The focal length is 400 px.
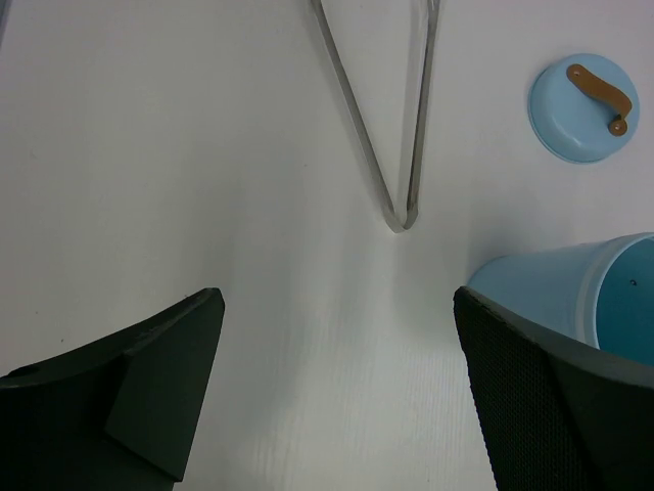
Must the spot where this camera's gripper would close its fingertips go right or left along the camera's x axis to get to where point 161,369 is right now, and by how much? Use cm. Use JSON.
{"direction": "left", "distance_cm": 4.5}

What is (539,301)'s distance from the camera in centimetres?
26.0

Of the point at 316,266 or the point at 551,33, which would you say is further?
the point at 551,33

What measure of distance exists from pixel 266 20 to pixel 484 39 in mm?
220

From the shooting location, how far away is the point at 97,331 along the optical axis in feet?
1.04

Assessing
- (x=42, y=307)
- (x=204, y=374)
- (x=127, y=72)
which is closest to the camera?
(x=204, y=374)

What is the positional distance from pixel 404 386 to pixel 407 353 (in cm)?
2.8

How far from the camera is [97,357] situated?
8.4 cm

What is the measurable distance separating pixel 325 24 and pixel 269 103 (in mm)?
99

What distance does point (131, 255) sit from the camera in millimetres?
329

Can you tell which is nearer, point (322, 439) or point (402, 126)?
point (322, 439)

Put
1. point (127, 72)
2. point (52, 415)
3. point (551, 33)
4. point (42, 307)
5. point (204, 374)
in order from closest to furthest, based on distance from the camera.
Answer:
point (52, 415), point (204, 374), point (42, 307), point (127, 72), point (551, 33)

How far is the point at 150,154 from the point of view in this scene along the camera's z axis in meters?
0.34

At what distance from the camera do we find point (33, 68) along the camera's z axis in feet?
1.11

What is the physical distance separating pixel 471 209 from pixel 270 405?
25.3 cm

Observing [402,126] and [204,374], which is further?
[402,126]

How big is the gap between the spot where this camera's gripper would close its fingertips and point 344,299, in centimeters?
20.2

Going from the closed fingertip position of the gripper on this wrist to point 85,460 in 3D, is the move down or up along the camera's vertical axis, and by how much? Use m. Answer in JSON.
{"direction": "down", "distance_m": 0.020}

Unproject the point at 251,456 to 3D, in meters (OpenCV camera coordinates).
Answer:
(-0.066, 0.172, 0.323)

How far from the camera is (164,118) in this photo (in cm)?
34.7

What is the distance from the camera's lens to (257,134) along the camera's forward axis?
0.36 meters

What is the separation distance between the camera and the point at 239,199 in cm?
34.7

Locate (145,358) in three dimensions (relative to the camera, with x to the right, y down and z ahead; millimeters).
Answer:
(-44, 26, 93)

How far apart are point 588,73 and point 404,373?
33.3cm

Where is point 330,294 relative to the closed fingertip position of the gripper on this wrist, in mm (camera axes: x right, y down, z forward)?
(-2, 23, 199)

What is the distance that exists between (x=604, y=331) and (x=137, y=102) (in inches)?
17.27

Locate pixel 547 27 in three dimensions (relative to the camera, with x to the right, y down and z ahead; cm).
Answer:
(22.7, -23.1, 41.6)
